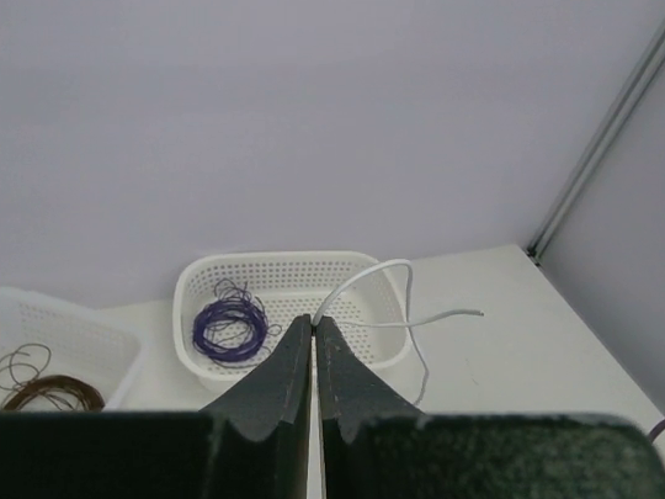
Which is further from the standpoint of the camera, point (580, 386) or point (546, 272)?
point (546, 272)

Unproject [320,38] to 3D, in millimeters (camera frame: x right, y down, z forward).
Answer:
(-15, -262, 612)

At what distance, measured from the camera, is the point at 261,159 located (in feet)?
2.31

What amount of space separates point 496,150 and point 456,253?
25.2cm

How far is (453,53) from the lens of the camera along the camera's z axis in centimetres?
69.4

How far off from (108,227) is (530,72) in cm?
67.9

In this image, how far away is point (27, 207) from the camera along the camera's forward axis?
0.63 meters

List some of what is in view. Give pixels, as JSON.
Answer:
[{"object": "loose whitish cable", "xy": [383, 265]}]

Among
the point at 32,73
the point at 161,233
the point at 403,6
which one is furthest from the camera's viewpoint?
the point at 161,233

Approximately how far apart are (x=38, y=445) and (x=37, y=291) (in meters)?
0.82

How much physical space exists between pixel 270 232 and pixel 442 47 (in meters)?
0.38

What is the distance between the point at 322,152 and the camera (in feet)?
2.40

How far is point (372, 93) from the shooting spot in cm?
69.3

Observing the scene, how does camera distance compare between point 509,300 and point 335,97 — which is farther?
point 509,300

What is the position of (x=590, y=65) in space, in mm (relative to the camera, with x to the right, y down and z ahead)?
(417, -297, 800)

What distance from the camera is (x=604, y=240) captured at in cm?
95.5

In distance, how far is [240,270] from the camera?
2.702 ft

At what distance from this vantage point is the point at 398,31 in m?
0.64
